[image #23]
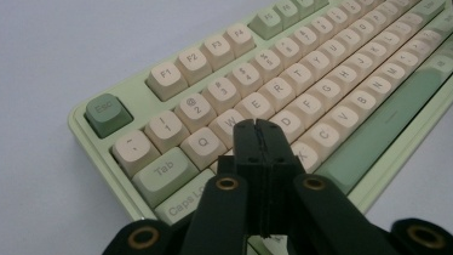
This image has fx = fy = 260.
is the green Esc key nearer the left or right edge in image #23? Left
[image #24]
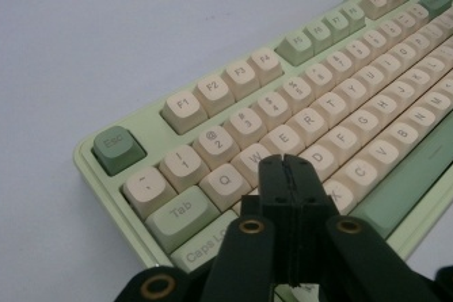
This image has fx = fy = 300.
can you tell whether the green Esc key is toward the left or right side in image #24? Left
